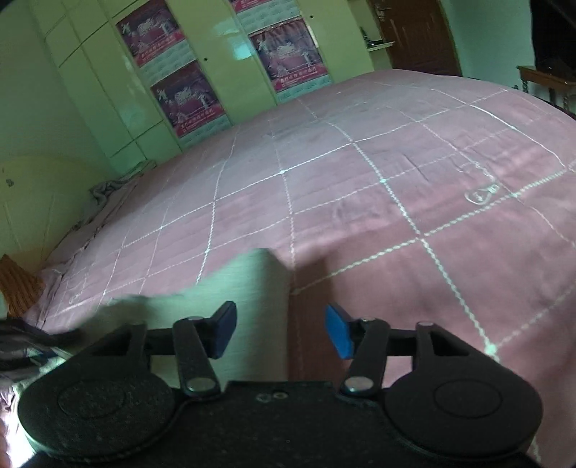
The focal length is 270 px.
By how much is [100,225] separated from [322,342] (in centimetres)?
110.1

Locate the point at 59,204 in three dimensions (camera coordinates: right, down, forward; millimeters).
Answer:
(-1225, -232, 1085)

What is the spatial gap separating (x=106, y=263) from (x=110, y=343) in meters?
0.663

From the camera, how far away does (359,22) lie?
1572 mm

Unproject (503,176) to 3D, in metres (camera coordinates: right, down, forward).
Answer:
(0.287, -0.093, 0.257)

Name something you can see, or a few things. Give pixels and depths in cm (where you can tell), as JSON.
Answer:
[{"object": "pants", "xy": [248, 288]}, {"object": "dark wooden door", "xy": [418, 36], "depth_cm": 166.4}]

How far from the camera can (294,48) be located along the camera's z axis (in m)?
1.389

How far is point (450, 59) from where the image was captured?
70.48 inches

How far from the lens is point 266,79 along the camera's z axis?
59.21 inches

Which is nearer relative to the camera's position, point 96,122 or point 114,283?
point 114,283

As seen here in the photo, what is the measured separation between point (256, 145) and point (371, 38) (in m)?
1.929

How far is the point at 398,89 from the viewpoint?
649mm

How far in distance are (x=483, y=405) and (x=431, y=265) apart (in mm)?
213

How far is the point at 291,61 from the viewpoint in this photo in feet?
4.740

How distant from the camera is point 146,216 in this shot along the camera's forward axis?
686 mm

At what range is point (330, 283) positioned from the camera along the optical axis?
0.884 ft

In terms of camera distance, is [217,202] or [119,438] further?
[217,202]

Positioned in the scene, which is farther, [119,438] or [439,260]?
[439,260]
